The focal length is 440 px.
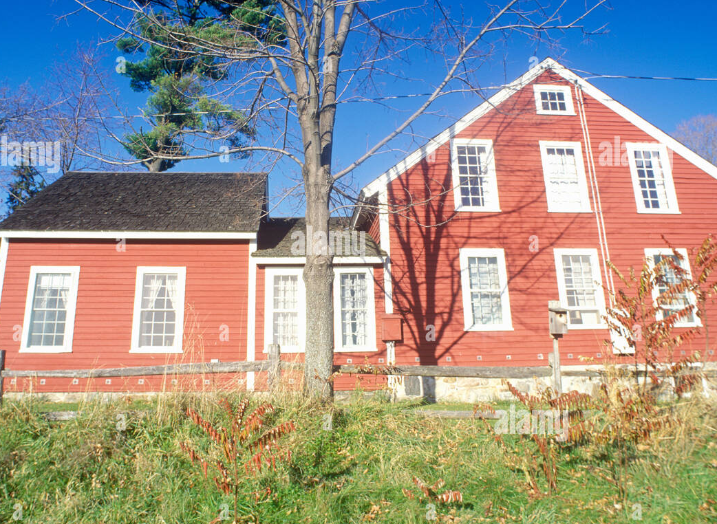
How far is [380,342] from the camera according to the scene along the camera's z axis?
457 inches

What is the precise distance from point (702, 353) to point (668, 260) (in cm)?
831

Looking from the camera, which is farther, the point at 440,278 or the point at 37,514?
the point at 440,278

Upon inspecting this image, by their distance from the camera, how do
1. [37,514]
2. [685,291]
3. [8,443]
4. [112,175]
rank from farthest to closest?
[112,175] > [685,291] > [8,443] > [37,514]

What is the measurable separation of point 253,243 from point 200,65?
5052 millimetres

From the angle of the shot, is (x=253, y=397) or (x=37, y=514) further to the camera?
(x=253, y=397)

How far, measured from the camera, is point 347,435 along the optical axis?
601cm

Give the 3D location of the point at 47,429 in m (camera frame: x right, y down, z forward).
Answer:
(-4.16, 2.24, 5.54)

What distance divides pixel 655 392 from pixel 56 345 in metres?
12.5

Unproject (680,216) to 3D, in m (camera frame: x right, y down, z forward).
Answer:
(9.49, -1.31, 13.83)

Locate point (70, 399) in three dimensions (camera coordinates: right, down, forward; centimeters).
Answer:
(-714, 340, 1032)

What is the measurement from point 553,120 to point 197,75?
36.3 feet

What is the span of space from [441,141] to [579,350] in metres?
7.07

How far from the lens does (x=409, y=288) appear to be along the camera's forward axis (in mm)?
12156

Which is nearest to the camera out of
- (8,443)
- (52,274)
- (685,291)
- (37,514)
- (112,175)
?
(37,514)

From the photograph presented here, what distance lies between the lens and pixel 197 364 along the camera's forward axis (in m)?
6.62

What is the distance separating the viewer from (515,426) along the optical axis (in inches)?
240

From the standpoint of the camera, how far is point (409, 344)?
11.8 meters

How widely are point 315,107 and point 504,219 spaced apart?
719cm

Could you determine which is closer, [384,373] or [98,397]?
[98,397]

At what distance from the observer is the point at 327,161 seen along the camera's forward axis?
8.37 metres

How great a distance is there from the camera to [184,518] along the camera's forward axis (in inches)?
171

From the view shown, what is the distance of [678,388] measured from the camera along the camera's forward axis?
596cm
